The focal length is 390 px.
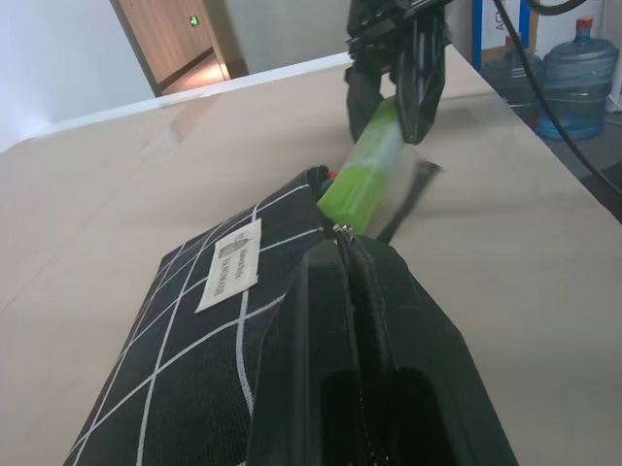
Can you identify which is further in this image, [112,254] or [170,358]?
[112,254]

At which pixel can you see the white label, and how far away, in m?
(228, 265), 0.171 m

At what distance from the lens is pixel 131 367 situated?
15.8cm

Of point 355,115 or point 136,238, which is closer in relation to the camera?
point 355,115

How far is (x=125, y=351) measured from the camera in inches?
6.93

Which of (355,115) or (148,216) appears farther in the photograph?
(148,216)

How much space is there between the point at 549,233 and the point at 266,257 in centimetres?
14.9

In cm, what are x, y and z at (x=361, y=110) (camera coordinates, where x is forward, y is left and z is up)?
(24.6, -3.2, 7.9)

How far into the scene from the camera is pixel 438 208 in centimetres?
24.2

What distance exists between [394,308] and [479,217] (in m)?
0.182

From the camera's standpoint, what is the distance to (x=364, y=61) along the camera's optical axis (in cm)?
24.9

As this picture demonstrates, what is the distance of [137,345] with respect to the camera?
0.172m

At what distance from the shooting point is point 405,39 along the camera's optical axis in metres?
0.220

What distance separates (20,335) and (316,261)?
0.285 metres

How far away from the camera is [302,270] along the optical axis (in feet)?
0.247

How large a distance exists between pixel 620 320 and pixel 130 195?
414 millimetres

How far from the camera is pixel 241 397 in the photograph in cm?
11.4

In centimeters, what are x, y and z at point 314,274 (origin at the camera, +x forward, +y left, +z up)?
(7.3, -0.1, -0.8)
